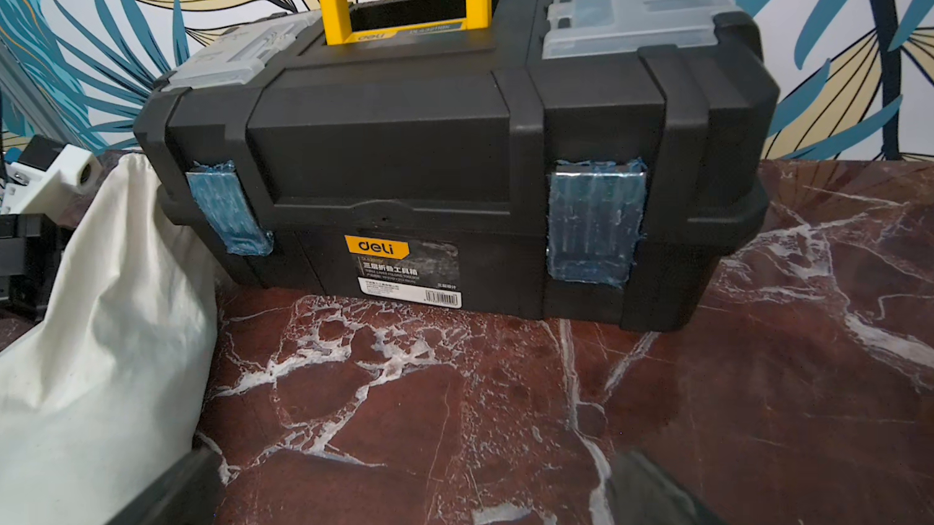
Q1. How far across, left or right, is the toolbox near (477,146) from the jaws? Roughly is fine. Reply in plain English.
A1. Laterally, the toolbox near (477,146) lies away from the gripper tips by 3 cm right.

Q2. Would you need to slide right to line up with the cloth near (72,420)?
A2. no

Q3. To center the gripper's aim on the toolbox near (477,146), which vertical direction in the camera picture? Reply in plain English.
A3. Judging by the wrist camera, the tool tip reaches alignment with the toolbox near (477,146) by moving up.

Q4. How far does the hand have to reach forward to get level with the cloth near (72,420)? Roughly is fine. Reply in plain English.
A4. For the fingertips to be even with the cloth near (72,420), the arm must advance 12 cm.

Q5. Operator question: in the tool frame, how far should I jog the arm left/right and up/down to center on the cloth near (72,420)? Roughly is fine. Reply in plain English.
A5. The sideways and vertical offset from the gripper's axis to the cloth near (72,420) is 21 cm left and 12 cm down.

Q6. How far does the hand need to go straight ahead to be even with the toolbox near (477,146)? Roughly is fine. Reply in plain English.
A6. The fingertips would draw even with the toolbox near (477,146) after a forward move of 17 cm.

